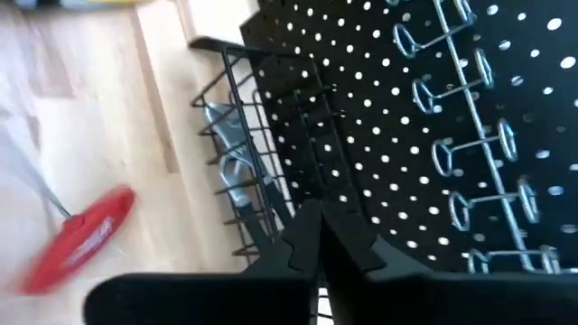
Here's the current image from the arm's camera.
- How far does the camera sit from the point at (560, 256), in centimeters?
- 19.2 cm.
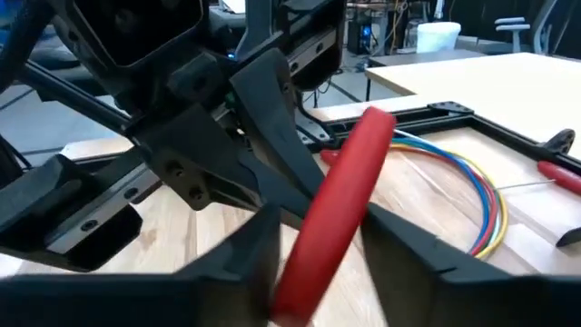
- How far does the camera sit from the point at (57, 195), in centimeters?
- 10.5 cm.
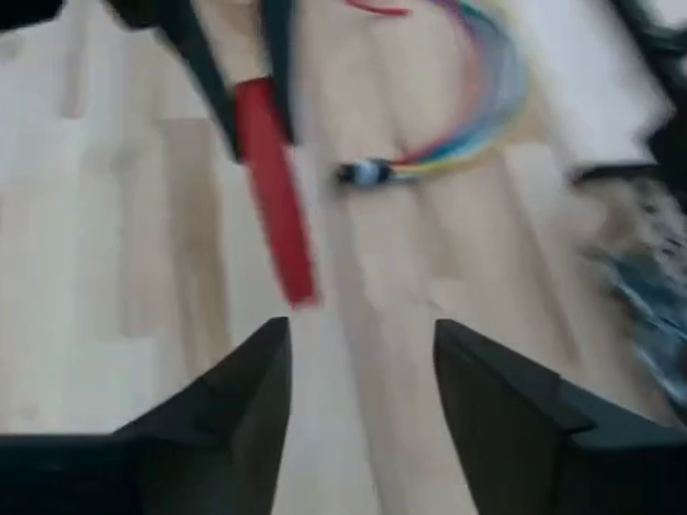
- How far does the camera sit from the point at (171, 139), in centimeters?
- 31.5 cm.
